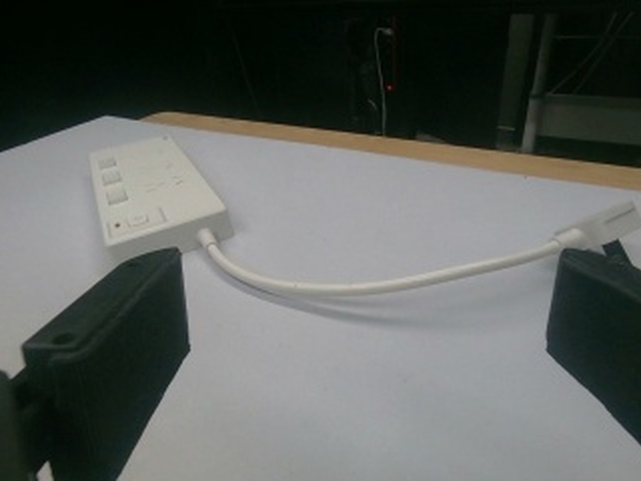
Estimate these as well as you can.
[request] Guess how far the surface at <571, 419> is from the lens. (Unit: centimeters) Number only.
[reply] 17.7
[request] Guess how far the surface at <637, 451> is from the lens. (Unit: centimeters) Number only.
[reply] 16.4
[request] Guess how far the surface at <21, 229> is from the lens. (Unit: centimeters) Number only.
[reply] 36.2
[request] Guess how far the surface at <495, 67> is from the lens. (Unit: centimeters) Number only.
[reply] 160.8
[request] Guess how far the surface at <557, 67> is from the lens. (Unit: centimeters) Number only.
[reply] 155.9
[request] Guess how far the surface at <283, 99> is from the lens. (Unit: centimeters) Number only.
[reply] 165.5
